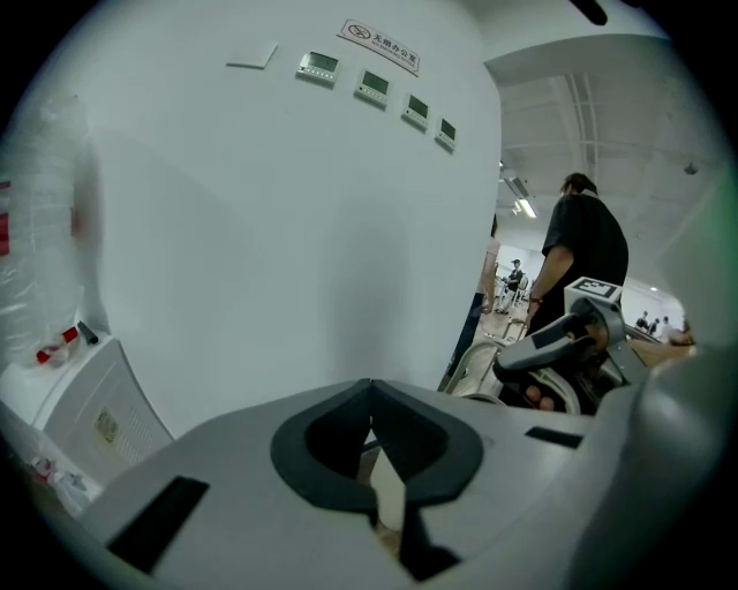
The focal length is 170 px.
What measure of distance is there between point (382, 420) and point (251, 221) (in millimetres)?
203

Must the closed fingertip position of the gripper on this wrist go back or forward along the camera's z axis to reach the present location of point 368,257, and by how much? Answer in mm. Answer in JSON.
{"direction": "forward", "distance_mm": 119}

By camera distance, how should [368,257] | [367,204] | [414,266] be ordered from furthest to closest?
[414,266], [368,257], [367,204]

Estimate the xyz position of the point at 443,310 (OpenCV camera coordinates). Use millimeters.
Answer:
(168, 36, 378)

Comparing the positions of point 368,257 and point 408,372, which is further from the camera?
point 408,372

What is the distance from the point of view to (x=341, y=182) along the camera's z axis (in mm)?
170

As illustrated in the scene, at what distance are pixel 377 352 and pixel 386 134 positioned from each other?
358 mm

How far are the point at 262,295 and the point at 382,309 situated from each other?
0.592 ft

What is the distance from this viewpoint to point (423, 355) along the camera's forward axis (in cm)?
44.5

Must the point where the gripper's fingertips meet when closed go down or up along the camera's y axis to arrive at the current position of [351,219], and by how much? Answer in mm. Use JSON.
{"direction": "up", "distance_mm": 142}

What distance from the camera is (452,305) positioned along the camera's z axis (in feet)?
1.273

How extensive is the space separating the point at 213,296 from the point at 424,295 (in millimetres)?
326

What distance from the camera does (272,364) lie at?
24.5 centimetres

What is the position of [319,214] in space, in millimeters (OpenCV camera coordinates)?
(-54, -88, 176)

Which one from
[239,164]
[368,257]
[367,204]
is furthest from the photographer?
[368,257]

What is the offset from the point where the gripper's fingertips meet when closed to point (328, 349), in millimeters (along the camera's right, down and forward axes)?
(-77, 39, 171)

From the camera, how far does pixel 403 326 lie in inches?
13.29

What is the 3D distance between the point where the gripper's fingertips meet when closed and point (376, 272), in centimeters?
16.1

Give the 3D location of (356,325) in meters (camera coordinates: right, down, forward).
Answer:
(-0.020, 0.050, 0.281)

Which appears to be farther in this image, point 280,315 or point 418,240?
point 418,240

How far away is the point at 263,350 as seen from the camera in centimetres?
22.6

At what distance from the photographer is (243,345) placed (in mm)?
208

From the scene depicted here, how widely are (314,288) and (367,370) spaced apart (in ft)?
0.773

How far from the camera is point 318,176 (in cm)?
15.9

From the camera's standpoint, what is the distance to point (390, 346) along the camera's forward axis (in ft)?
1.158

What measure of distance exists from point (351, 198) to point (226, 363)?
287 millimetres

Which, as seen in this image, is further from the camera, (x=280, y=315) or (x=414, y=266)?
(x=414, y=266)
